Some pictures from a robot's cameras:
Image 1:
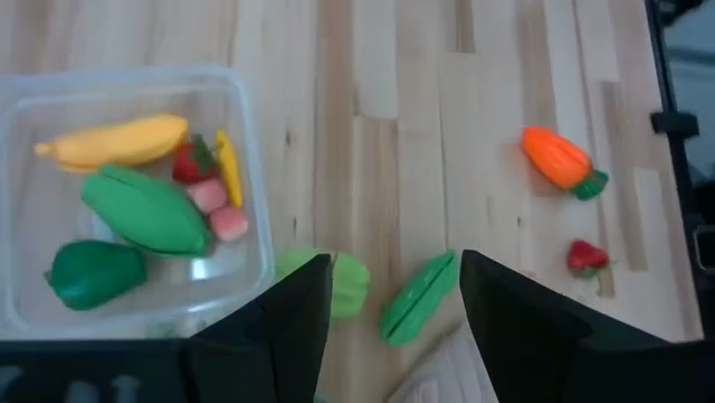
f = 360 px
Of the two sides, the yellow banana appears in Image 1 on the left.
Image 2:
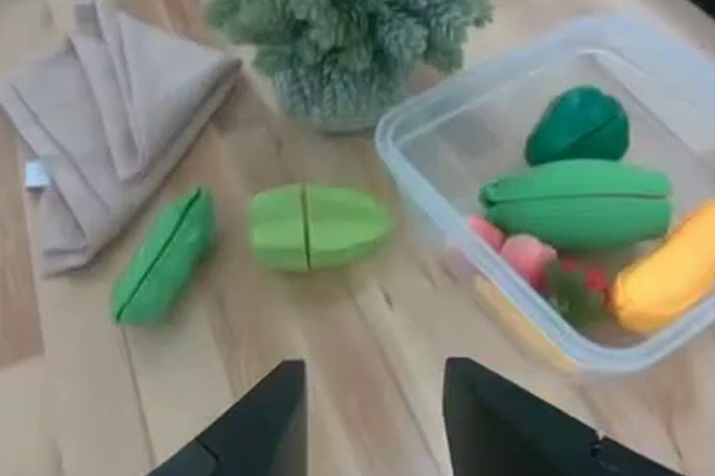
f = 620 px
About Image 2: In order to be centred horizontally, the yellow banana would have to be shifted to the left.
